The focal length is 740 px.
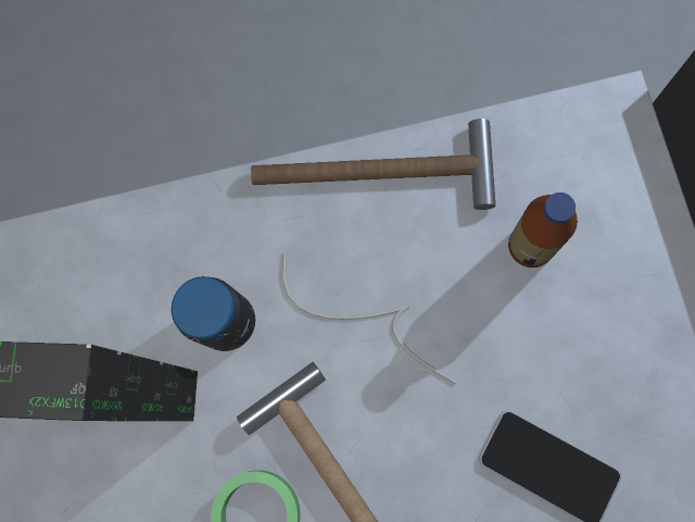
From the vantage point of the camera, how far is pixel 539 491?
83.4cm

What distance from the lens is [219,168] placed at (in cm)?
184.7

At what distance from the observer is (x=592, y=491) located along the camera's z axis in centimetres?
83.1

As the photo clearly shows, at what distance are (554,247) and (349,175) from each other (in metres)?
0.27

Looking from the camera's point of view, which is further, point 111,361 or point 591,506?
point 591,506

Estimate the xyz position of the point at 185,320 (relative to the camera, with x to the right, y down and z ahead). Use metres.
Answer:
(-0.174, 0.064, 0.791)

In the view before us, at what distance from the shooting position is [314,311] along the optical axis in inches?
35.60

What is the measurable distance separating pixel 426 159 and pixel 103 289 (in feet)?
1.43

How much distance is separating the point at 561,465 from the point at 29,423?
0.64m

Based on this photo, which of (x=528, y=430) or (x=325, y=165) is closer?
(x=528, y=430)

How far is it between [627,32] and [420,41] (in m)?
0.52

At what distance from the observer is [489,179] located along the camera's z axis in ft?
2.95

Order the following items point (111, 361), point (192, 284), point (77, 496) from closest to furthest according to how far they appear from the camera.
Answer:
point (111, 361) → point (192, 284) → point (77, 496)

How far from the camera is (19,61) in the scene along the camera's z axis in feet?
6.40

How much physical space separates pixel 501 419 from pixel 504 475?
6.3 cm

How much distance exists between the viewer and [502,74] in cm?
184.7

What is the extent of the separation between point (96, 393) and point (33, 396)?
1.86 inches

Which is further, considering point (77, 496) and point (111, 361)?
point (77, 496)

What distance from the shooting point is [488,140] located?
2.987 ft

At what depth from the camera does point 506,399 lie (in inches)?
34.10

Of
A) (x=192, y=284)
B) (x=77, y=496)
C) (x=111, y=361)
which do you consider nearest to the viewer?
(x=111, y=361)

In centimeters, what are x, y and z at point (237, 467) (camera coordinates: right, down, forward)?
(-13.0, 24.3, 87.1)

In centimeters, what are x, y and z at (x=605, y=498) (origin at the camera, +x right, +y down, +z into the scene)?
(29.0, 26.6, 82.8)
